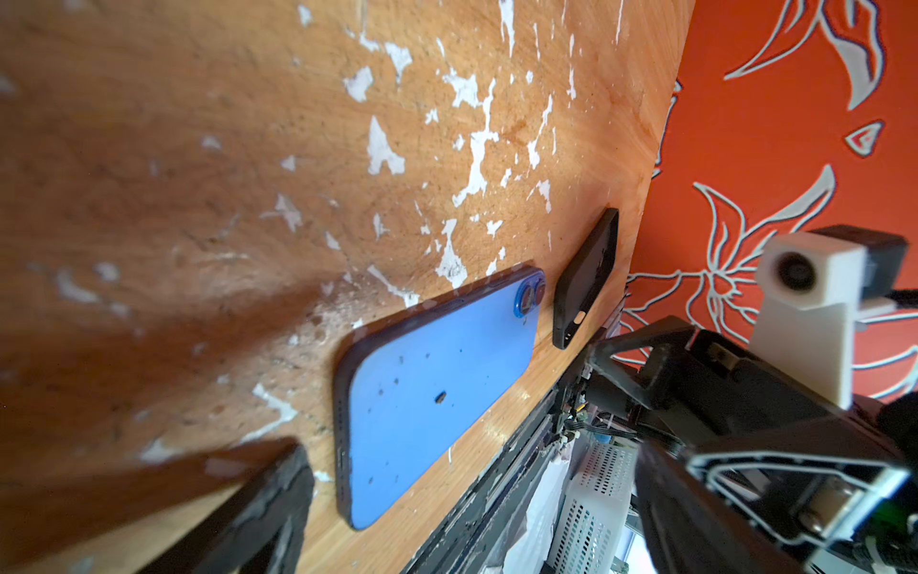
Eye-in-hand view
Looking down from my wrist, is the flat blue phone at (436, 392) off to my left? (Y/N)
Y

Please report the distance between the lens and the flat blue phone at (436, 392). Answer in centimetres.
13.4cm

